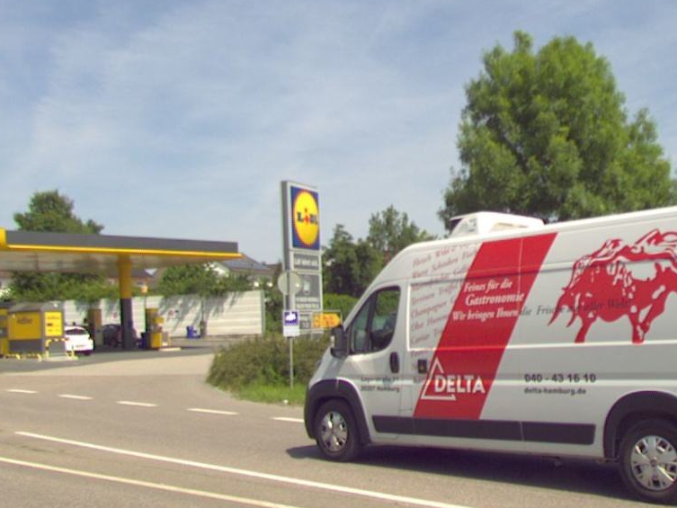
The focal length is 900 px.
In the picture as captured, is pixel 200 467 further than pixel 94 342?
No

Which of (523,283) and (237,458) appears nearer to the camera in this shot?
(523,283)

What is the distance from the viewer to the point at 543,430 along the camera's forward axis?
26.3 ft

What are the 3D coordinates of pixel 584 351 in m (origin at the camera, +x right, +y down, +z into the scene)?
(2.17, 0.83, 7.72)

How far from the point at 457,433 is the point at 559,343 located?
1564 millimetres

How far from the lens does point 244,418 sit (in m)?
16.4

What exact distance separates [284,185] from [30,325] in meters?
19.8

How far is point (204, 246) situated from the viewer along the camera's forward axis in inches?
2025

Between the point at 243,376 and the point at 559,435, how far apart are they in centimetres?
1645

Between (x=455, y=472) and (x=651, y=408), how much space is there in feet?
8.41

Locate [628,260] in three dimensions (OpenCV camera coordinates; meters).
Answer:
(2.49, 0.05, 7.53)

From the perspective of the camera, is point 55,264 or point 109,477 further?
point 55,264

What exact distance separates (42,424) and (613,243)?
38.1 ft

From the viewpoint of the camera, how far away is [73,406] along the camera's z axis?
794 inches

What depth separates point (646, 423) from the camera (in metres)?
7.27

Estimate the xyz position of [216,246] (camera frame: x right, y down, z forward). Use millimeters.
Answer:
(-6897, -332, 51899)

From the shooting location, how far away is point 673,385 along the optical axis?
280 inches

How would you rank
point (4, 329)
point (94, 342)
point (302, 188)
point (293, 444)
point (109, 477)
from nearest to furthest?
point (109, 477) < point (293, 444) < point (302, 188) < point (4, 329) < point (94, 342)

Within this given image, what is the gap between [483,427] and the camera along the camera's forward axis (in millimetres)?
8552

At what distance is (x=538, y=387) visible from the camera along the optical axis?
8.11 m

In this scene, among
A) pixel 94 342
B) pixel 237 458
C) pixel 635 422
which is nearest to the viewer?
pixel 635 422

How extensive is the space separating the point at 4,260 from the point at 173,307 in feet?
76.2

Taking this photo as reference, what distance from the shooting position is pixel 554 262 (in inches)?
320
